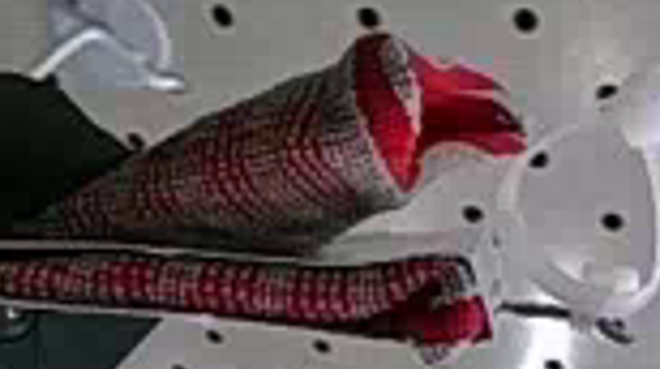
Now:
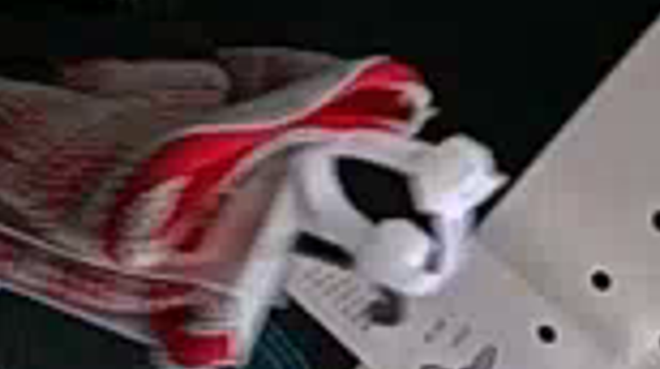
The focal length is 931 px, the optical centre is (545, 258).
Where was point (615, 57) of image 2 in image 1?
out of view
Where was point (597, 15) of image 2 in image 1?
out of view
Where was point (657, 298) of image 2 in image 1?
out of view
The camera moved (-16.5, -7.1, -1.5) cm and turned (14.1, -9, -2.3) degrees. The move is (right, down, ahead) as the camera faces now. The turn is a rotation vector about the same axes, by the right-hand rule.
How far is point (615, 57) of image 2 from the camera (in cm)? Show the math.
Match in image 1: out of view, so can't triangulate
Estimated depth ≈ 29.3 cm
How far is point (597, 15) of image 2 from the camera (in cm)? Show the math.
Match in image 1: out of view, so can't triangulate
Estimated depth ≈ 29.4 cm
